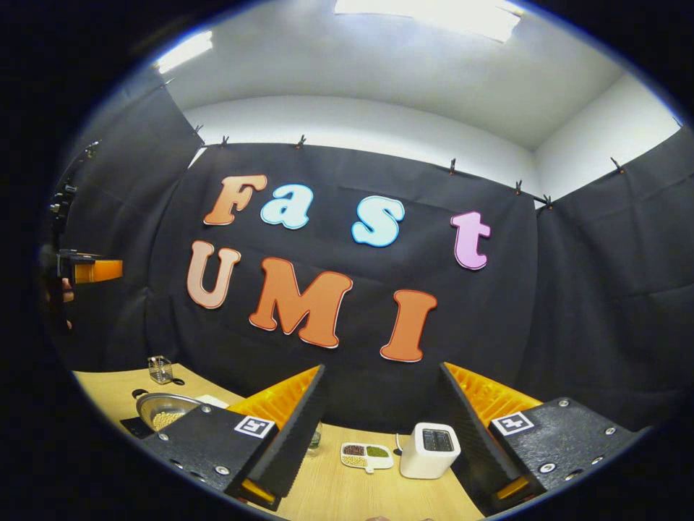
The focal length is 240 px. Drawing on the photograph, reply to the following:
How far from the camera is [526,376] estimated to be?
610mm

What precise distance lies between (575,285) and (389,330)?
0.78 meters

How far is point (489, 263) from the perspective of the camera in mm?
772

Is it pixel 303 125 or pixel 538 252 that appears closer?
pixel 538 252

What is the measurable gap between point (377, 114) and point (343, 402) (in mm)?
2376

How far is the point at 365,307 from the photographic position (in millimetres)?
769

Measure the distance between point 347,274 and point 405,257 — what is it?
8.44 inches

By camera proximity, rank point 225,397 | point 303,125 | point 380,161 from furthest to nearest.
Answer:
point 303,125 → point 380,161 → point 225,397

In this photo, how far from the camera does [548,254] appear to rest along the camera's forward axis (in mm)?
728

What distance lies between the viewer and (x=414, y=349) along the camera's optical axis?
0.71 m

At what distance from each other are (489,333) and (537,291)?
0.33m

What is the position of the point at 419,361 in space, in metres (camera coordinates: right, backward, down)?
(0.242, -0.704, 0.400)

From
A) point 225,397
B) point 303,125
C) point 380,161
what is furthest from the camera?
point 303,125

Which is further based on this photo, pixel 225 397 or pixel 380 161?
pixel 380 161

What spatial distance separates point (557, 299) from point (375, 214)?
0.85 m

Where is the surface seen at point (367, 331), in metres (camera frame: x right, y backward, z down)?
(0.065, -0.746, 0.273)

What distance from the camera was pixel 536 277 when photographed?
2.431 ft

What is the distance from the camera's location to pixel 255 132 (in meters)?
1.65

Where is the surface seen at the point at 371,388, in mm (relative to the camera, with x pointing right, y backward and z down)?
(71, -694, 511)

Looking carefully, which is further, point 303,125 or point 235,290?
point 303,125

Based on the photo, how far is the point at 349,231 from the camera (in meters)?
0.86

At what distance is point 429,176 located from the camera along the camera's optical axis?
36.14 inches

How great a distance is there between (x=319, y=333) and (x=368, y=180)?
714mm
